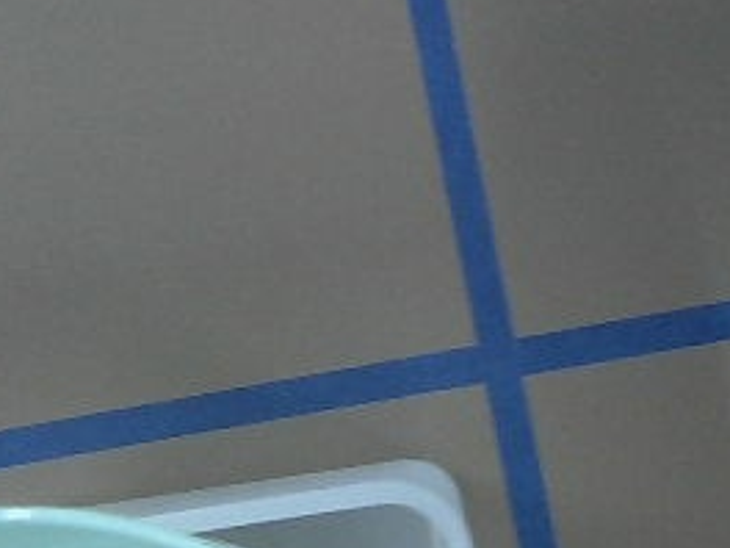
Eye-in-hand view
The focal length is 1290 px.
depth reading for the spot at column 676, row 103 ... 12.7 inches
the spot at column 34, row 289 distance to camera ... 13.6 inches
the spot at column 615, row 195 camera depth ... 12.8 inches
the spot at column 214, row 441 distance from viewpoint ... 13.4 inches
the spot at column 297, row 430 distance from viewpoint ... 13.3 inches
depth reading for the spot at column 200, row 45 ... 13.4 inches
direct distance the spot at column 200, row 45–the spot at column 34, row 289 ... 3.1 inches
